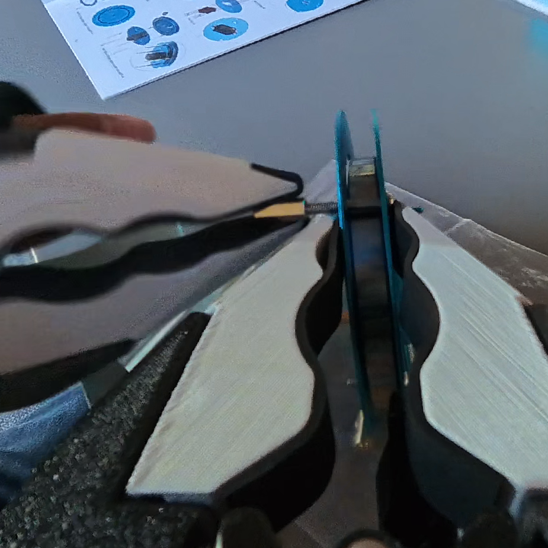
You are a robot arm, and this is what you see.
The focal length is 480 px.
Q1. Quick one: how much further out is the grey table @ x=481, y=89 than the surface at x=355, y=267 (millimetres)? Number only.
A1. 204

Q2. 70 millimetres — is the blue round two-plate disc assembly @ x=358, y=163 closer than that to the camera?
A2. no

Q3. Taking the small metal standoff @ x=281, y=211 as the closer one, how much farther is the surface at x=528, y=186 (millimetres)? Number only.
A3. 121

Q4. I need to know: is the surface at x=481, y=247 nearer the camera than the surface at x=246, y=83 is?
A4. yes

Q5. How much deeper does the surface at x=268, y=196 sit in the image than the surface at x=422, y=346 (millimetres)? Number only.
A5. 39

Q6. How far is it from the blue round two-plate disc assembly @ x=358, y=163 over to the small metal standoff @ x=281, y=211 (millimetres)? Number only.
A6. 27

Q7. Give the depth of the surface at x=501, y=217 relative to the camera. (Unit: millimetres) Number only.
A7. 255

Q8. I'm wondering how far the surface at x=422, y=346 is from the grey table @ x=481, y=89. (Unit: millimetres) Number only.
A8. 300

